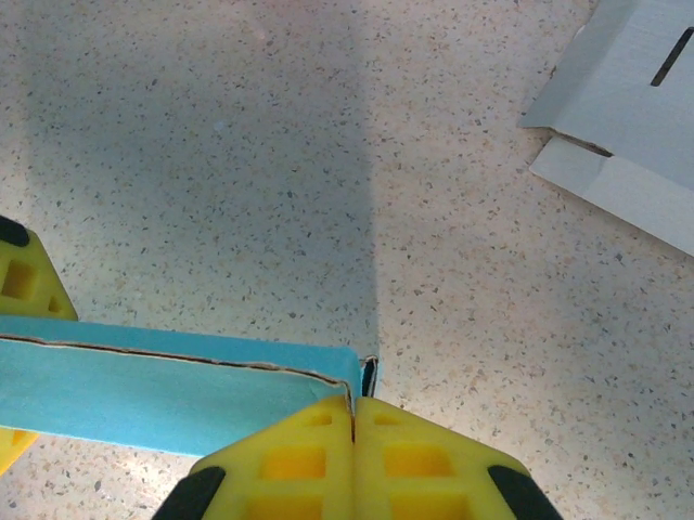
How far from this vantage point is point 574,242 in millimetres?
234

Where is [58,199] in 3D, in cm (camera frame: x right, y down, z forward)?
(-19.2, -4.3, 27.7)

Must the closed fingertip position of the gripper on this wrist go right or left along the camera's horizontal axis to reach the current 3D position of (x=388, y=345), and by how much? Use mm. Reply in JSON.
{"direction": "right", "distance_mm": 20}

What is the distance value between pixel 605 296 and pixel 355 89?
0.194 m

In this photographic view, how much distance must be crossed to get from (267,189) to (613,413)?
0.225 meters

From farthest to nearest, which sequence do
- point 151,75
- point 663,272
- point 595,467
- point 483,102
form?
point 151,75 > point 483,102 > point 663,272 > point 595,467

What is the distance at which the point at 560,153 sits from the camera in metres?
0.239

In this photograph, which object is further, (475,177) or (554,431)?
(475,177)

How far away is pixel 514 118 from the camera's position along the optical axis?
0.258m

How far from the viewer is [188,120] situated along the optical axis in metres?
0.284

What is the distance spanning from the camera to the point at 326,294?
0.241 meters

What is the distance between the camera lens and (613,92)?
230mm

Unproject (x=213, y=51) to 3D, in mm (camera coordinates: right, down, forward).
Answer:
(-96, -151, 298)

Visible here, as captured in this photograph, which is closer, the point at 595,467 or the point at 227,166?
the point at 595,467

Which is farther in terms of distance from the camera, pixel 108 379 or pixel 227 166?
pixel 227 166

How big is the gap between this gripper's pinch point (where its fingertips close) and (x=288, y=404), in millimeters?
18

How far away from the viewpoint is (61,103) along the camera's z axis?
30.0 centimetres

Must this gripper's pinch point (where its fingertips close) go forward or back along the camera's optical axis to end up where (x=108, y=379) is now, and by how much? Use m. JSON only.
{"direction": "forward", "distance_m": 0.019}

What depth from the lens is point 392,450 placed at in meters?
0.071

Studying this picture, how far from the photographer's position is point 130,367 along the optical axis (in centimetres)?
10.9

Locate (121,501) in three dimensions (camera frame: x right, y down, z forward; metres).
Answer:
(-0.119, 0.125, 0.221)

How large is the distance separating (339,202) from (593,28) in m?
0.188

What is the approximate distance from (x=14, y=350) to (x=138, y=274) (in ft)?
0.495

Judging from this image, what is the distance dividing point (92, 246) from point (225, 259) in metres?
0.089

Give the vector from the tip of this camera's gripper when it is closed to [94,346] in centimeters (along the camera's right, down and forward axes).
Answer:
(-6.7, -1.4, 1.5)

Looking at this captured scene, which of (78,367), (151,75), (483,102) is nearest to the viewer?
(78,367)

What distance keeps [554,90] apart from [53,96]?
33.9 cm
